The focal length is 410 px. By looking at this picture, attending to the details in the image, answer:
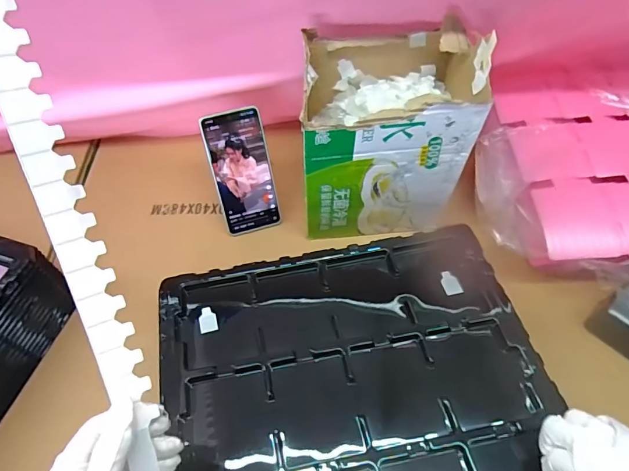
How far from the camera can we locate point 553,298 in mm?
541

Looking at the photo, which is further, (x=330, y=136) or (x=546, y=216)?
(x=546, y=216)

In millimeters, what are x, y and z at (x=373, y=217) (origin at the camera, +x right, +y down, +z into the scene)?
(77, -24, 558)

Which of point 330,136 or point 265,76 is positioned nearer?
point 330,136

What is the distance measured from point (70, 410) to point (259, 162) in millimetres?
403

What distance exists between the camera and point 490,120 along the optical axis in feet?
1.954

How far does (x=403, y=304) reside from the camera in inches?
18.15

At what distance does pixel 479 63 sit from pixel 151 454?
471 mm

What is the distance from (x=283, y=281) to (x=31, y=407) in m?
0.335

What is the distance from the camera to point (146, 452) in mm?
283

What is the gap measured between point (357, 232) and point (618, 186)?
12.22 inches

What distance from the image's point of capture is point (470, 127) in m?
0.435

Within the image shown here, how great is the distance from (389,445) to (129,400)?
9.54 inches

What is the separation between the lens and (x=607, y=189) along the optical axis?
1.683ft

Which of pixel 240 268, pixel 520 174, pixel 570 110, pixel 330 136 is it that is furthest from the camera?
pixel 570 110

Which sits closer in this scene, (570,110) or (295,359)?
(295,359)

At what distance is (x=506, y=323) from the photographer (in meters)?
0.455

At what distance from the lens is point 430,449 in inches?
15.31

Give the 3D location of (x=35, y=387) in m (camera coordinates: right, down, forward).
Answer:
(-0.336, 0.183, 0.478)

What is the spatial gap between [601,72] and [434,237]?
1.173 ft

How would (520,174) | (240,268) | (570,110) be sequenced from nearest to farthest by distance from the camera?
(240,268)
(520,174)
(570,110)

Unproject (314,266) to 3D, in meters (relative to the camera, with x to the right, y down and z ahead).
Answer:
(0.000, 0.036, 0.493)

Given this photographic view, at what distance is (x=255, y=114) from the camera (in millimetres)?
533
